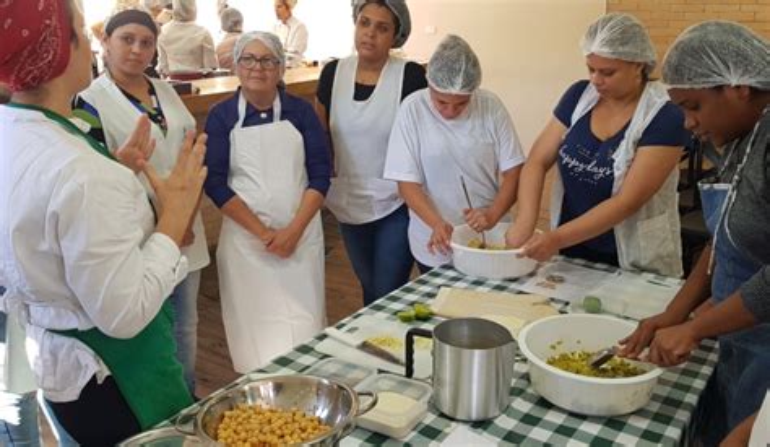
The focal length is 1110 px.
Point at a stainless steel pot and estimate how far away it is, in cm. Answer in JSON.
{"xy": [468, 368], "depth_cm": 259.0}
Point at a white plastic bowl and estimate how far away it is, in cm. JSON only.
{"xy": [577, 384], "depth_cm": 261.4}
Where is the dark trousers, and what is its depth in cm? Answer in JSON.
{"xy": [379, 254], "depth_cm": 425.1}
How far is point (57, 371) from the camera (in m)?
2.679
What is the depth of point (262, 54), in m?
3.902
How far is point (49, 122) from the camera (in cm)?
252.9
